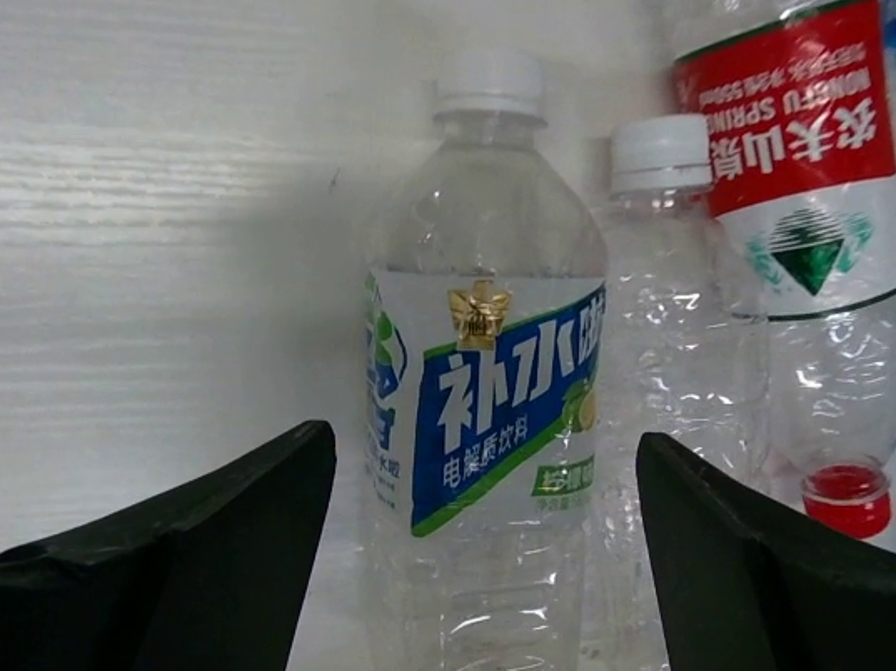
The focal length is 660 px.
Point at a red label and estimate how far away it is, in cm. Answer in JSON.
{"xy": [788, 94], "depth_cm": 19.5}
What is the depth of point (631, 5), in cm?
22.5
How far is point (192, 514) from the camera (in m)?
0.090
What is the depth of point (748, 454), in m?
0.276
